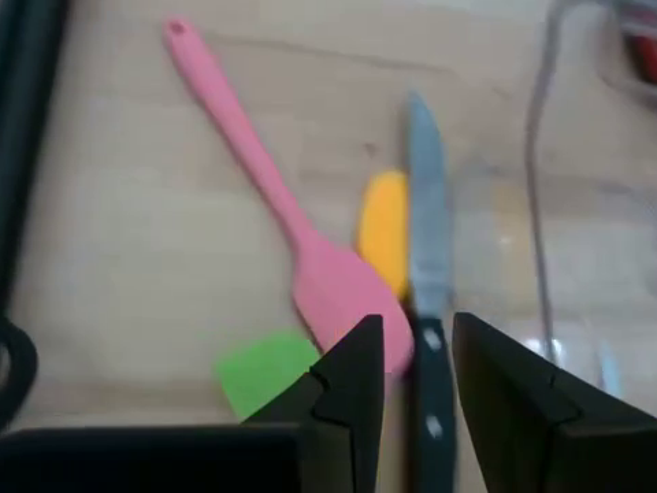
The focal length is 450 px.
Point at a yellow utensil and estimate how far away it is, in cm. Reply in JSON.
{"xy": [381, 225], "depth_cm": 22.3}
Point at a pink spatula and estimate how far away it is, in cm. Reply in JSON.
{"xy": [301, 234], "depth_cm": 21.1}
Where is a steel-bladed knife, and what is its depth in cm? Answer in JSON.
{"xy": [426, 206], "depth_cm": 23.3}
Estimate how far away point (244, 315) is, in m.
0.197
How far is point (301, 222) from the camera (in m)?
0.214
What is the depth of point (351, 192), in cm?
22.8
